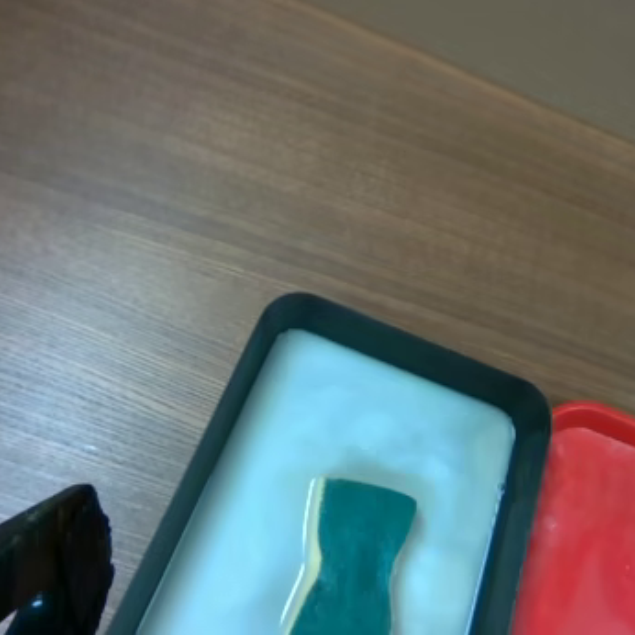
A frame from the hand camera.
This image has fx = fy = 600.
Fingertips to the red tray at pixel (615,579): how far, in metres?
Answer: It's 0.332 metres.
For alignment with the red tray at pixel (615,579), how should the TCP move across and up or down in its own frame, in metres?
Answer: In the tool frame, pointing the fingers straight at the red tray at pixel (615,579) calls for a shift of 0.130 metres right and 0.243 metres down.
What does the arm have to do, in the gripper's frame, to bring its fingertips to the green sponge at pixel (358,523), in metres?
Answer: It's 0.026 metres left, 0.176 metres down and 0.167 metres forward.
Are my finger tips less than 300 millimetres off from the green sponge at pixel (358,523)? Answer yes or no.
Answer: Yes.
